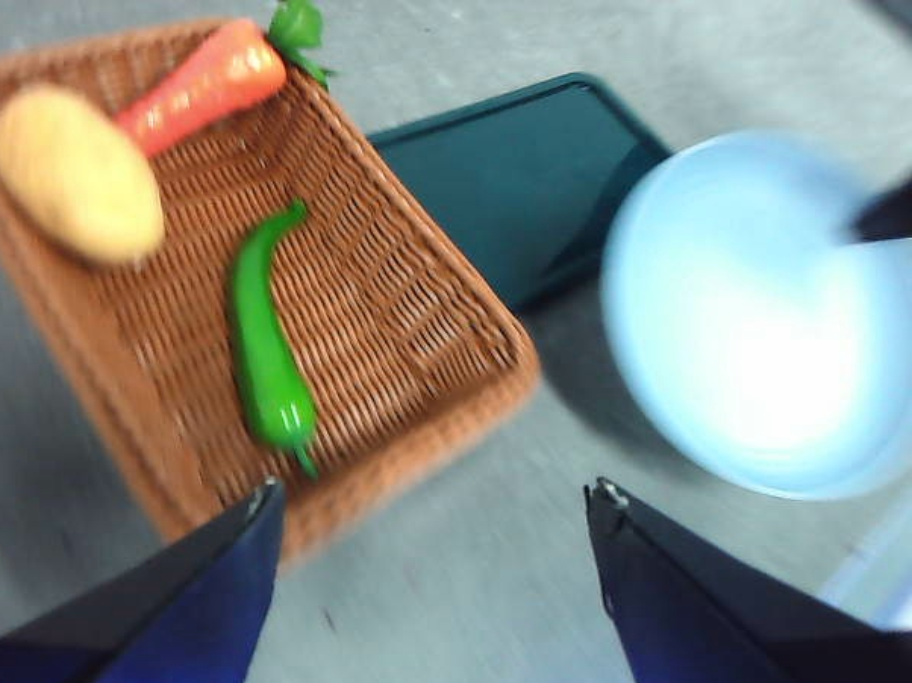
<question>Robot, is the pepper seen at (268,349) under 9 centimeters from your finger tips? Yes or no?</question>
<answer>no</answer>
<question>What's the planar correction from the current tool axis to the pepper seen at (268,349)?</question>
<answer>left: 8.2 centimeters, then down: 3.8 centimeters</answer>
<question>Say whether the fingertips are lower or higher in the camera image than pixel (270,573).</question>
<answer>higher</answer>
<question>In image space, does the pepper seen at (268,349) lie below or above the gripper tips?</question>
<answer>above</answer>
